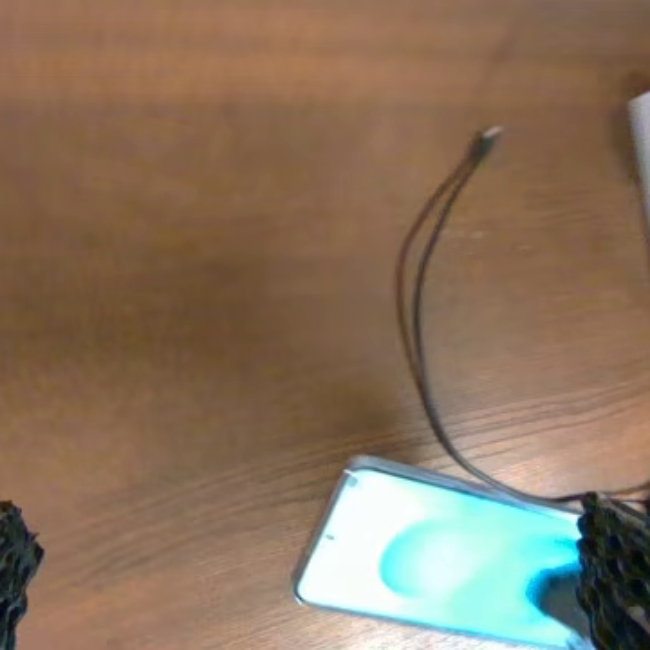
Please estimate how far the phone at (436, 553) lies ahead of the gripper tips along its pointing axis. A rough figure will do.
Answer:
around 9 cm
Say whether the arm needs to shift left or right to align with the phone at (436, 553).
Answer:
right
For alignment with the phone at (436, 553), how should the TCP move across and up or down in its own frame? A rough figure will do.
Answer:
5 cm right, then 11 cm down
